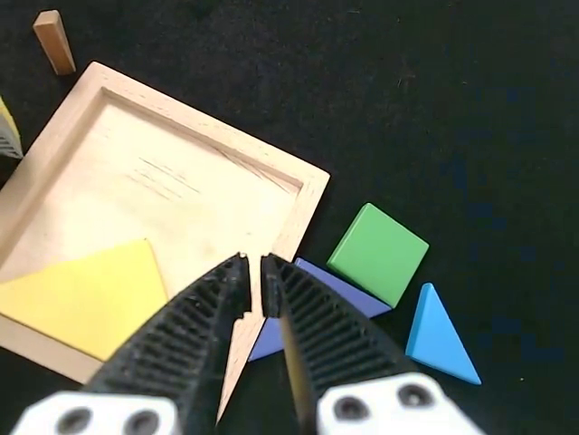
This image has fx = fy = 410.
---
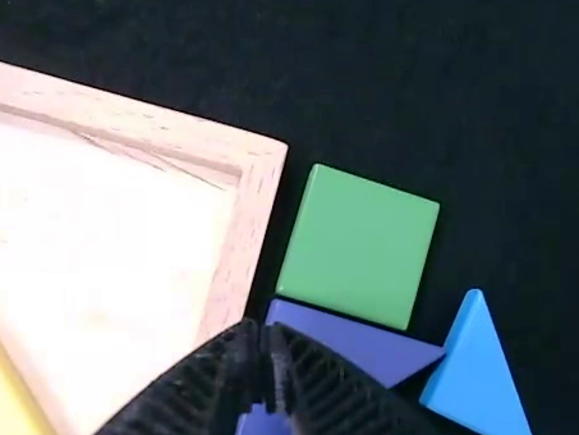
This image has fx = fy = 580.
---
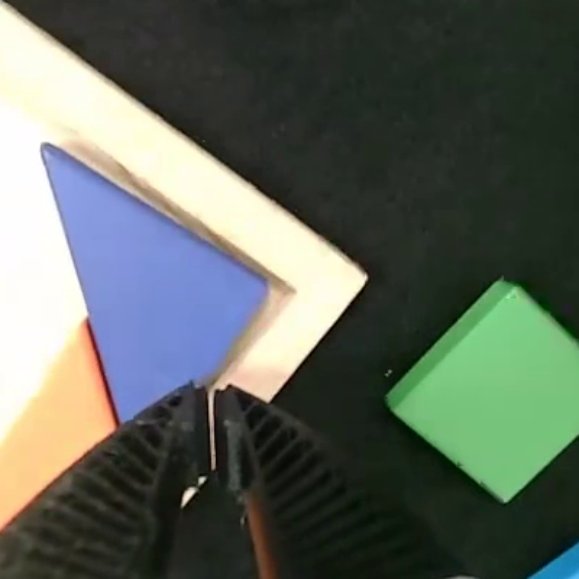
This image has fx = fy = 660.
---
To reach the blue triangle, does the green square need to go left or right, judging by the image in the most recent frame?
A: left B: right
A
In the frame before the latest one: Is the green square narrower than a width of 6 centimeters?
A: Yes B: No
A
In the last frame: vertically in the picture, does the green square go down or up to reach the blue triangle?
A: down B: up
B
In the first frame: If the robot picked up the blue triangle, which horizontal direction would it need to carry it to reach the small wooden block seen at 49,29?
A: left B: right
A
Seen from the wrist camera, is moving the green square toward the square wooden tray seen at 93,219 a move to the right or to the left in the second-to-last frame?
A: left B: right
A
